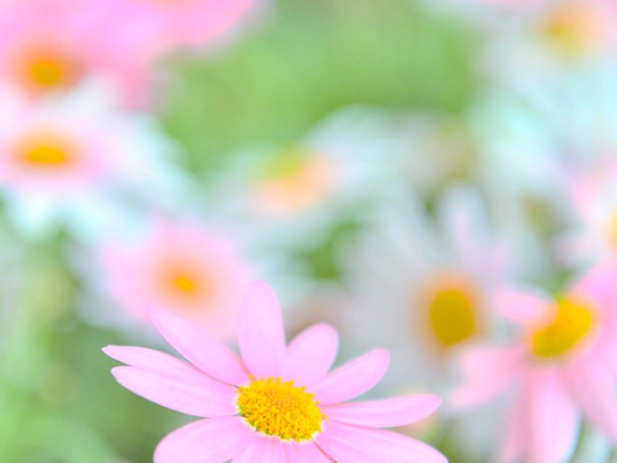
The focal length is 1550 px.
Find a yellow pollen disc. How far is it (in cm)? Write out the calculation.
Pixel: (280, 409)
Edges: (238, 392), (322, 425)
Size in pixels = √((322 - 238)² + (425 - 392)²) = 90 px
True size ≈ 1.2 cm
Distance from the camera = focal length × true size / size in pixels = 1550 × 1.2 / 90 = 20.7 cm
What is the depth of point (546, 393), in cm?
25.8
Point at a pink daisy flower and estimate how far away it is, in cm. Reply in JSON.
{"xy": [283, 415], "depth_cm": 20.9}
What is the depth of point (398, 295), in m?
0.340
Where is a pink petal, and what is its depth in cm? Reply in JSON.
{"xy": [390, 448], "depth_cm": 21.1}
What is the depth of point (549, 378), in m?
0.262
